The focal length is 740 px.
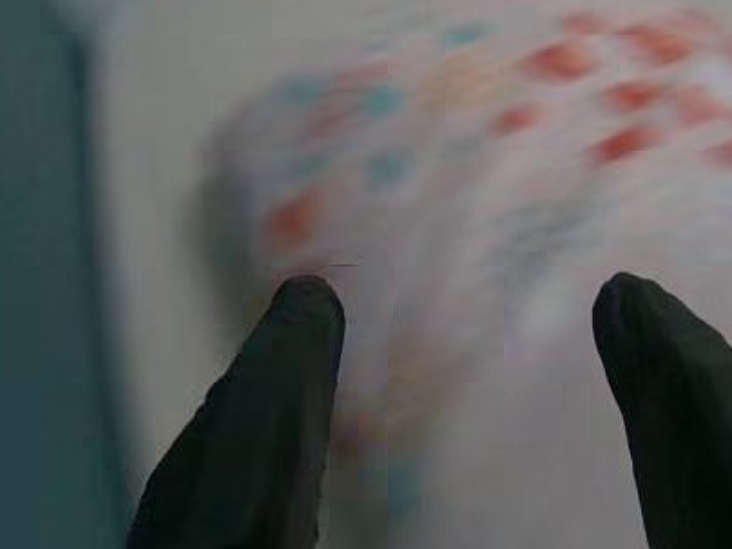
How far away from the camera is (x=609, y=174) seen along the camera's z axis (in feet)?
1.095

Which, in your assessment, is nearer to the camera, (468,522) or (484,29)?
(468,522)

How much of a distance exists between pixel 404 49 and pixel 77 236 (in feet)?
0.975

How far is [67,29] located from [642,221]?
2.391ft

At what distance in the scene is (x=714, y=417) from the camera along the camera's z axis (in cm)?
7.3

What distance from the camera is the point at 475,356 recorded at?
317 millimetres

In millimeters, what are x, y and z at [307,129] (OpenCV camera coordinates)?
(-35, -86, 434)

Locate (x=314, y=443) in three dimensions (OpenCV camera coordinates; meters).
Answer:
(-0.006, 0.019, 0.083)

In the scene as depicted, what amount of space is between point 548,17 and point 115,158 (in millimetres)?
401

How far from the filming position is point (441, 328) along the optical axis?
331mm

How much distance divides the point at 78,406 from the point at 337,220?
0.199 metres

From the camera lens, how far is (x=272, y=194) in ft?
1.421

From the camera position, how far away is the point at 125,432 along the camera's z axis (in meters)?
0.487

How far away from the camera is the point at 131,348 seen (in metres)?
0.521

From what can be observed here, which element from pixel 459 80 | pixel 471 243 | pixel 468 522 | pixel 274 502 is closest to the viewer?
pixel 274 502

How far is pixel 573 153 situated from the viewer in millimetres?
348

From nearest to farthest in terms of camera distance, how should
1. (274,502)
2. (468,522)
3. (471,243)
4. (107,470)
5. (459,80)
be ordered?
(274,502)
(468,522)
(471,243)
(459,80)
(107,470)

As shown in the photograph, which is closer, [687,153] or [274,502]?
[274,502]

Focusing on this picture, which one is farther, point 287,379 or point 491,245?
point 491,245

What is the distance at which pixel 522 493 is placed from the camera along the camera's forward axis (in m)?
0.284

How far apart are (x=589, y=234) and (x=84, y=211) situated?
1.437 ft

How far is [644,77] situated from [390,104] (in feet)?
0.448

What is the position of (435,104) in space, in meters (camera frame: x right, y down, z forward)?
(0.038, -0.093, 0.396)
